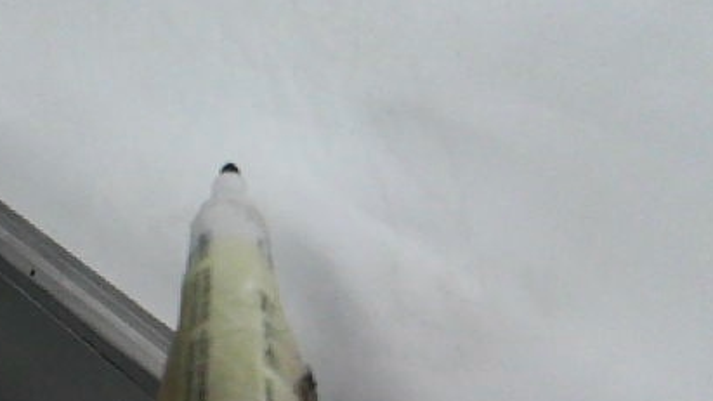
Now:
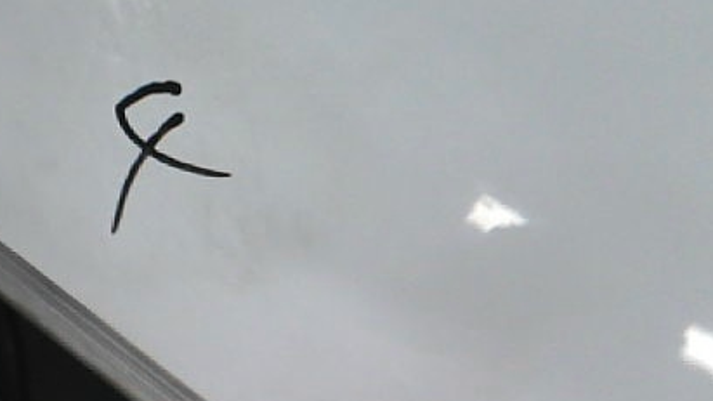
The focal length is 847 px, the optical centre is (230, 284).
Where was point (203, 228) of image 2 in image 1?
[391, 290]
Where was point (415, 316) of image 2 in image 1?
out of view
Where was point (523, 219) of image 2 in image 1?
out of view
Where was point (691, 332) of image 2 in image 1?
out of view
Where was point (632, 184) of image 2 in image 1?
out of view
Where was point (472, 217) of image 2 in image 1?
out of view
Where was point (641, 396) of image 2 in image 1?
out of view
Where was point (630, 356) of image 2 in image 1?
out of view
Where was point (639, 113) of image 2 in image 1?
out of view
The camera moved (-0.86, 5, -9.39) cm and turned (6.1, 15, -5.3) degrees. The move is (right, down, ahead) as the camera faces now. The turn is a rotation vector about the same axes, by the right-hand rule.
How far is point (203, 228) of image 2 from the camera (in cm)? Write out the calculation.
In image 1: (391, 290)
Lens distortion: small
With the camera's turn undone = (391, 290) rotated by (-6.1, -15, 5.3) degrees = (162, 385)
Shift in y = 385 - 228 = 157 px
Pixels from centre = 385 - 284 = 101 px
Depth = (focal length × move down - pixels from centre × move ahead) / shift = (847 × 5 - 101 × (-9.39)) / 157 = (4235 - (-948.39)) / 157 = 5183.39 / 157 = 33.0 cm
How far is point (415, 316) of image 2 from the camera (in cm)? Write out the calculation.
In image 1: out of view, so can't triangulate
Depth ≈ 30.4 cm
